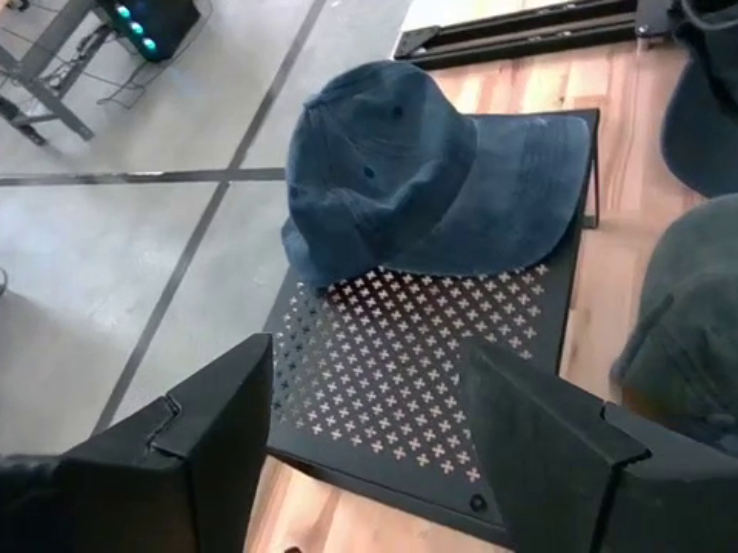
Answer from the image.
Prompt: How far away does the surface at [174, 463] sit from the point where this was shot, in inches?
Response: Approximately 2 inches.

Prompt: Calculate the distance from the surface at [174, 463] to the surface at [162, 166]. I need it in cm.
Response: Approximately 280 centimeters.

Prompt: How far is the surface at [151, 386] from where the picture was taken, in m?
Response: Approximately 1.78 meters.

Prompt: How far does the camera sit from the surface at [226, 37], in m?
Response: Approximately 3.09 meters.

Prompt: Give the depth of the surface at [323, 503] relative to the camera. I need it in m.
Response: Approximately 0.48 meters.

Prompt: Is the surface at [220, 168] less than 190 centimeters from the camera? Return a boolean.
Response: False

